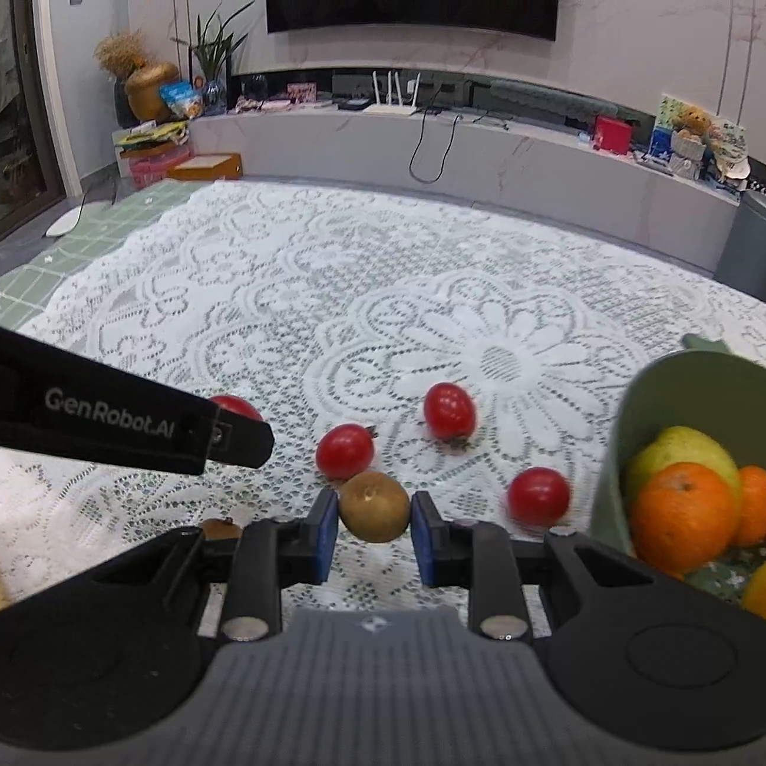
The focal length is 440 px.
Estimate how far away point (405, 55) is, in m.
1.421
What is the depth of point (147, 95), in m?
1.636
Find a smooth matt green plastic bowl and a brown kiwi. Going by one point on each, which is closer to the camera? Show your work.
Smooth matt green plastic bowl: at (727, 397), depth ~ 18.7 cm
Brown kiwi: at (374, 501), depth ~ 13.7 cm
Comparison: 13.7 < 18.7
Closer: brown kiwi
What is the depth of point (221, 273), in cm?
38.5
